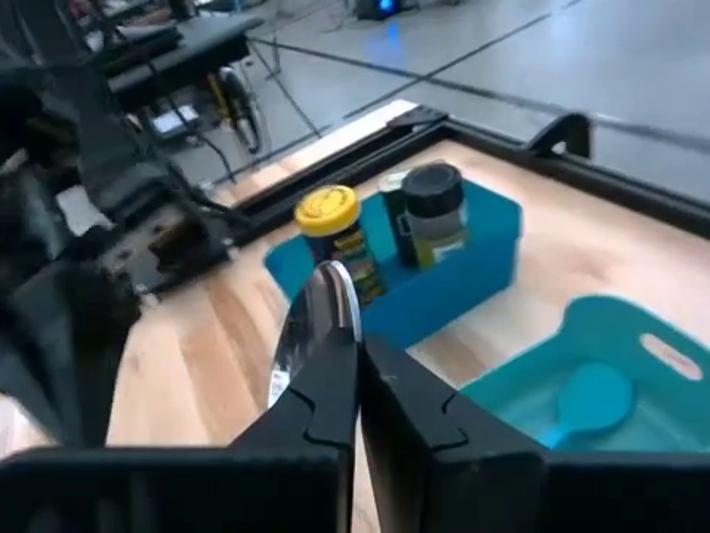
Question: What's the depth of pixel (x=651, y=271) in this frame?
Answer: 37.7 centimetres

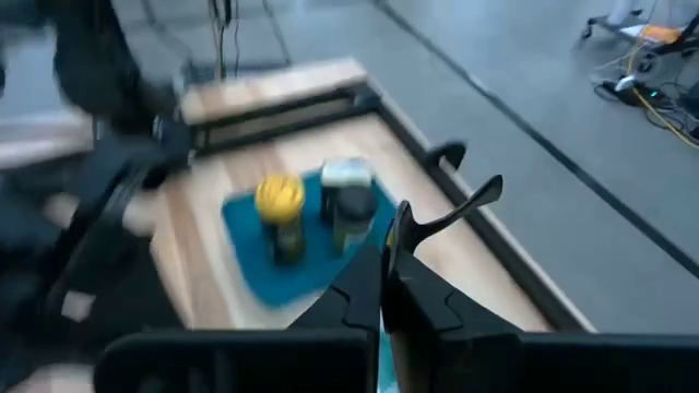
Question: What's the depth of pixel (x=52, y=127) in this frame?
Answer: 52.8 centimetres

